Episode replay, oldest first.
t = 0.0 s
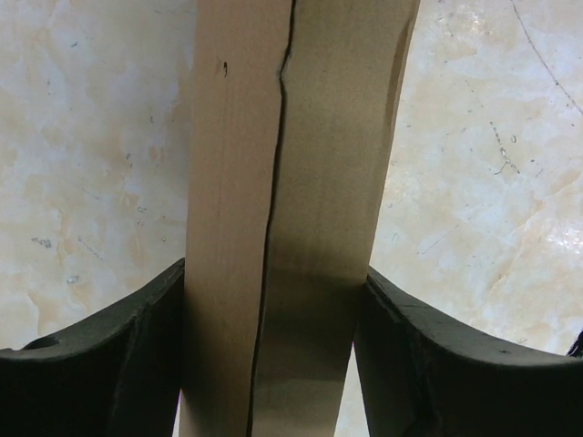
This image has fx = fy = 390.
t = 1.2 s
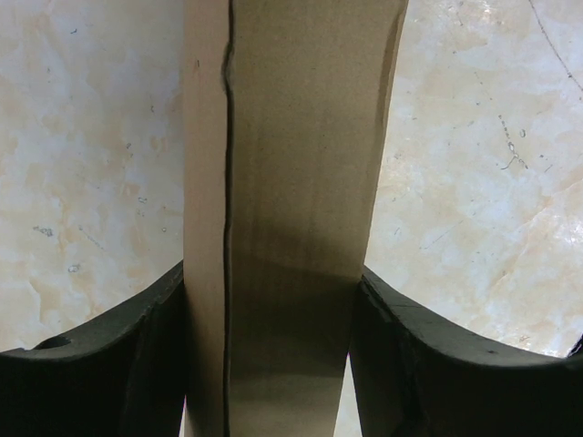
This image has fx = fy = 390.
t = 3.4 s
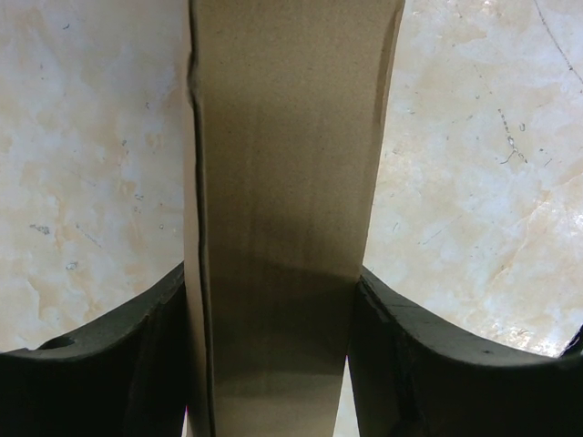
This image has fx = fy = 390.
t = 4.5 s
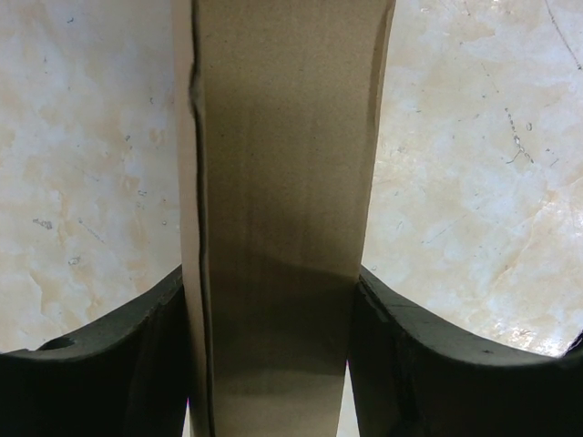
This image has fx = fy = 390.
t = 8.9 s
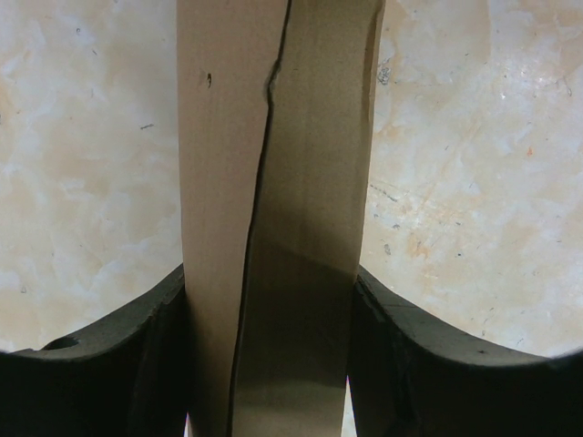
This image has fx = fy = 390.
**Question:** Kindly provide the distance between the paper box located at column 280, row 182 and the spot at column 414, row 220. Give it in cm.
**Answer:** about 12.3 cm

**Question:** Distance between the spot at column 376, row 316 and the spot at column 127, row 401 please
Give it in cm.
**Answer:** about 5.8 cm

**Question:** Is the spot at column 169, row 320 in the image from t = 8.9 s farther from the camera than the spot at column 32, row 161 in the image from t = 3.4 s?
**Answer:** no

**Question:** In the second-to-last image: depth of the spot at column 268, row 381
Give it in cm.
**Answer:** about 12.1 cm

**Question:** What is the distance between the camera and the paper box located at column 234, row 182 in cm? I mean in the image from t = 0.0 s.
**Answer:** about 10.0 cm

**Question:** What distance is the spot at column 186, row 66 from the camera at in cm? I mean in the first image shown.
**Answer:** about 18.3 cm

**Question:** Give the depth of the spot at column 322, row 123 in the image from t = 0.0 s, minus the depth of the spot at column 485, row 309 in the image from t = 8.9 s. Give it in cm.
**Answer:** -11.6 cm

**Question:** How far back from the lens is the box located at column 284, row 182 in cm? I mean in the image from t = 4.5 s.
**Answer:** about 10.0 cm

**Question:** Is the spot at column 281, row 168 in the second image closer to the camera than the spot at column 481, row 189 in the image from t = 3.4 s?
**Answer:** yes

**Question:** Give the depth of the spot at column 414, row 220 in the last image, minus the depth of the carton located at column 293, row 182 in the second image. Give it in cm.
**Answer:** 10.2 cm

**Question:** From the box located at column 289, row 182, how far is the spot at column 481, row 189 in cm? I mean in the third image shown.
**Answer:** about 14.5 cm

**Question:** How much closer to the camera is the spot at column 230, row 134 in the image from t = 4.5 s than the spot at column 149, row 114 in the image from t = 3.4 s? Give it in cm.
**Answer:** 9.3 cm

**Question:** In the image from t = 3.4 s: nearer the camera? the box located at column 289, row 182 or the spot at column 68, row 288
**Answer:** the box located at column 289, row 182

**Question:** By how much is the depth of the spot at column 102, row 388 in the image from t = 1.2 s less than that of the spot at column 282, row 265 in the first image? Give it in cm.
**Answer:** 4.2 cm

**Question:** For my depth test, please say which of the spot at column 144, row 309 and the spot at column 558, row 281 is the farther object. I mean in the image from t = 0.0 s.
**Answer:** the spot at column 558, row 281

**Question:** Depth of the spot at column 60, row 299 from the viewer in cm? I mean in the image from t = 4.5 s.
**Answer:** about 21.9 cm

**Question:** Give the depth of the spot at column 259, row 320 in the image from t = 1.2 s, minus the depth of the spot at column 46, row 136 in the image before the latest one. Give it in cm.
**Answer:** -7.3 cm

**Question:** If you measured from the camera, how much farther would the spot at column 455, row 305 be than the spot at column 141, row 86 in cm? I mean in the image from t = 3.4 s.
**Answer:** about 4.9 cm

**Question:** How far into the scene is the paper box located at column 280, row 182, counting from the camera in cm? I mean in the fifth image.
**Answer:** about 10.0 cm

